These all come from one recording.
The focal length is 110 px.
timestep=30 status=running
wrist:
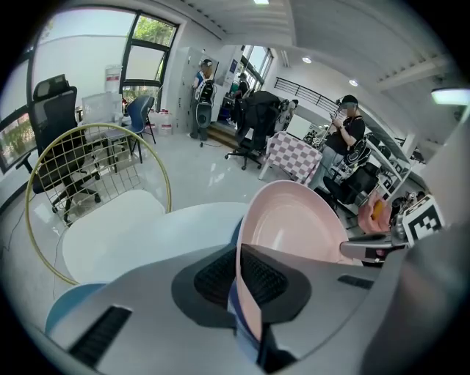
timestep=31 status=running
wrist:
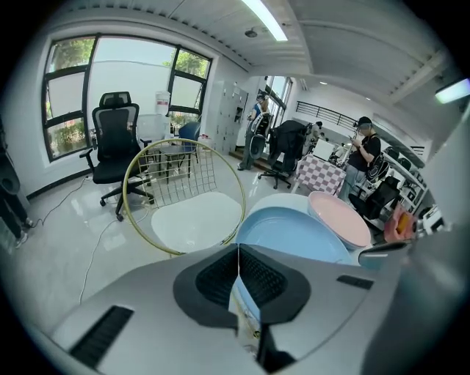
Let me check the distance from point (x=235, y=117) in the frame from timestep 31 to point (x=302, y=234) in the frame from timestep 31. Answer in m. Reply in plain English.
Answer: Around 3.08 metres, point to point.
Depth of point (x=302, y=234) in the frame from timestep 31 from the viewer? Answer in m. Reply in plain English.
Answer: Its depth is about 0.20 metres.
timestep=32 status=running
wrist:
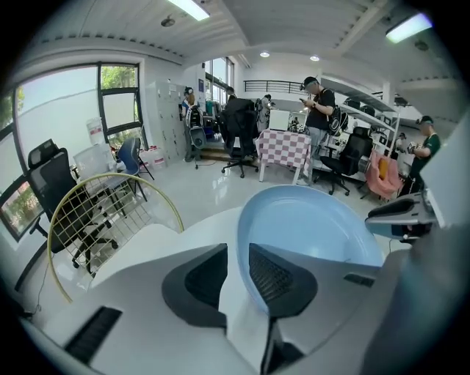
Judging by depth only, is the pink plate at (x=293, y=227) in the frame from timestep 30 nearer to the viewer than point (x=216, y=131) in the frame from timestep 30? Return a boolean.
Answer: True
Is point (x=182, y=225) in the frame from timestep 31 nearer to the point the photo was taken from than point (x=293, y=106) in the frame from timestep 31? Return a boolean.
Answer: True
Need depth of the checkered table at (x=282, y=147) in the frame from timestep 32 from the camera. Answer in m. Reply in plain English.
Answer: It's about 1.29 metres away.
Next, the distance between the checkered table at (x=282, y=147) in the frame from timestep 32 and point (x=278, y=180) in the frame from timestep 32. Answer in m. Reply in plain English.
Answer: Somewhere around 0.58 metres.
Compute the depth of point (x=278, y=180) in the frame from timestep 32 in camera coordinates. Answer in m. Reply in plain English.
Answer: Estimated at 1.71 metres.
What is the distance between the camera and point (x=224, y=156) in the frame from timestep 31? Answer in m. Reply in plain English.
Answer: 2.86 metres.
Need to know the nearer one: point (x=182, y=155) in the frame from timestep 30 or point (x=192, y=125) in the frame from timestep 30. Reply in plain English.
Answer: Point (x=182, y=155) in the frame from timestep 30 is nearer the lens.
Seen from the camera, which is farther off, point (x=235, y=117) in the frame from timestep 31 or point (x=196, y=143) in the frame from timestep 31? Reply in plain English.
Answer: That would be point (x=235, y=117) in the frame from timestep 31.
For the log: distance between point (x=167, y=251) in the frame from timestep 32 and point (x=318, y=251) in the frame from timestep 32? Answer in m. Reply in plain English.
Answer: Best guess: 0.25 metres.
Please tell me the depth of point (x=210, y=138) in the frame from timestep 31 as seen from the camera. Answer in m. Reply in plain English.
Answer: About 2.51 metres from the camera.
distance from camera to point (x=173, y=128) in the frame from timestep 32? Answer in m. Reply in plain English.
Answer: I'd say 2.09 metres.
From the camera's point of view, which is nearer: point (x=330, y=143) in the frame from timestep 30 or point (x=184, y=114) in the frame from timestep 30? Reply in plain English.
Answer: The closer one is point (x=330, y=143) in the frame from timestep 30.
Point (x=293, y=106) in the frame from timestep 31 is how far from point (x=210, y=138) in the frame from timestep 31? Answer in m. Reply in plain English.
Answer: Around 6.16 metres.
